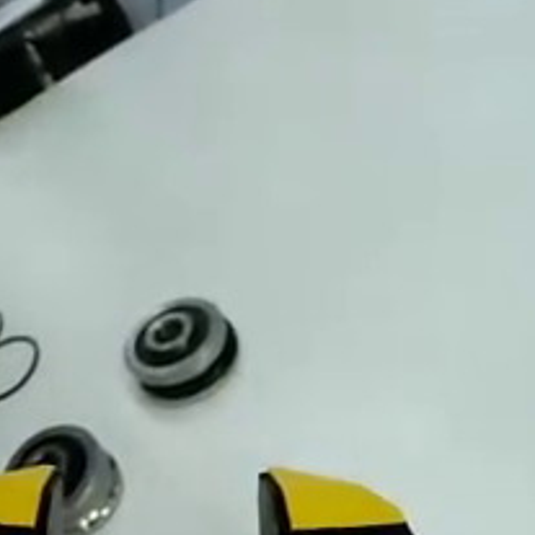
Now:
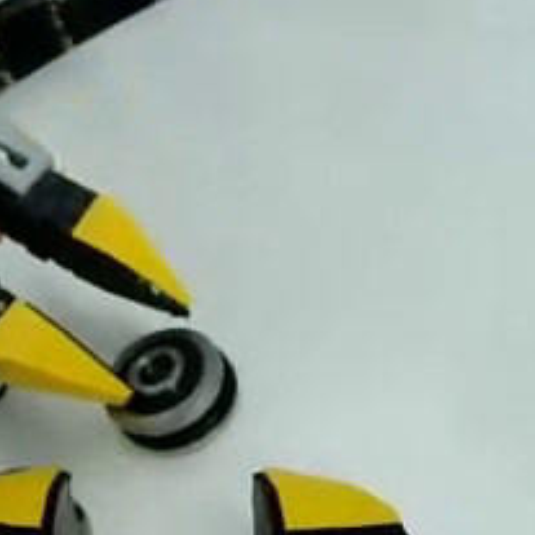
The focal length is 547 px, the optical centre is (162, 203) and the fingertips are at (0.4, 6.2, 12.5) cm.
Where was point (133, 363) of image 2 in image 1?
[146, 330]
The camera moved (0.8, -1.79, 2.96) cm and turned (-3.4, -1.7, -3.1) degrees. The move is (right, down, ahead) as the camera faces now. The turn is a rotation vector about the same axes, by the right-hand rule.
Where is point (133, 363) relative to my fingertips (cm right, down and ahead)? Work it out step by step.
In image 1: (146, 330)
Lens distortion: small
Corrected for the turn = (146, 330) rotated by (3.4, 1.7, 3.1) degrees = (156, 296)
Disparity in y = 296 - 363 = -67 px
Pixels from centre = 296 - 203 = 93 px
Depth = (focal length * move down - pixels from centre * move ahead) / disparity = (547 * (-1.79) - 93 * 2.96) / (-67) = (-979.13 - 275.28) / (-67) = -1254.41 / (-67) = 18.7 cm
Right of the camera = (x - centre x) * depth / focal length = (133 - 162) * 18.7 / 547 = -1.0 cm
Down from the camera = (y - centre y) * depth / focal length = (363 - 203) * 18.7 / 547 = 5.5 cm
Offset = (right, down, depth) - fingertips = (-1.0, 5.5, 18.7) - (0.4, 6.2, 12.5) = (-1.4, -0.7, 6.2) cm
If I closed now, would that point be between the fingertips? no
